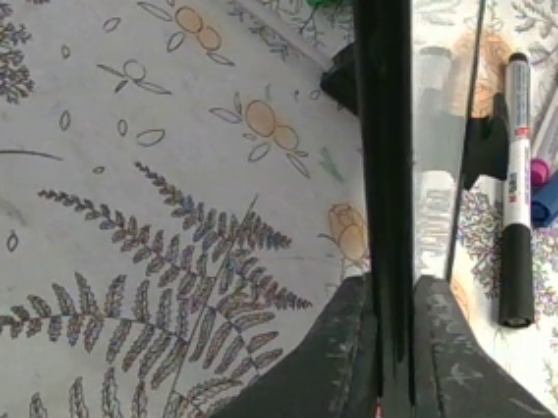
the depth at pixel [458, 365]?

0.098 meters

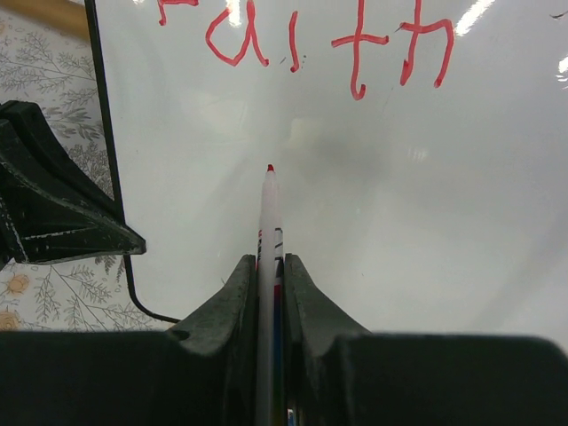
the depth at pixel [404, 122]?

0.200 meters

